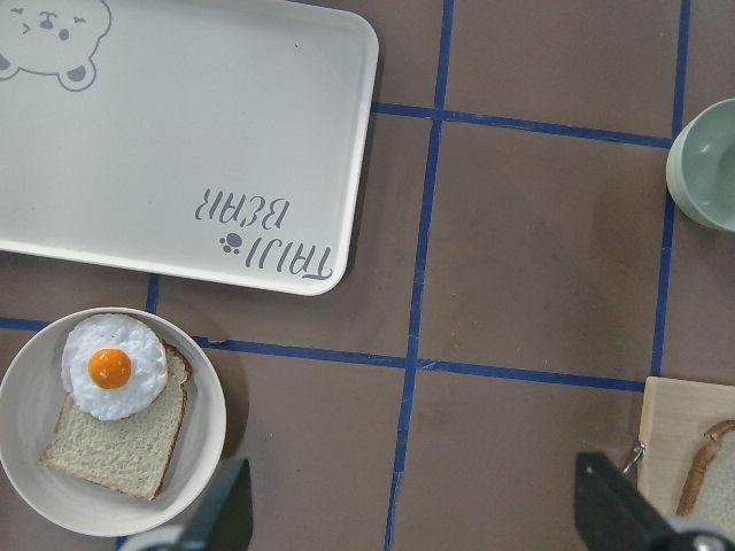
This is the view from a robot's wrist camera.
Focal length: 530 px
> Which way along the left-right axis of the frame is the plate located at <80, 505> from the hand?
Left.
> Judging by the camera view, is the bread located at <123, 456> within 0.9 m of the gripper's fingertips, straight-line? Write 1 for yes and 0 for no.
1
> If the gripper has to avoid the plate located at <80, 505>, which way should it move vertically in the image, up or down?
Up.
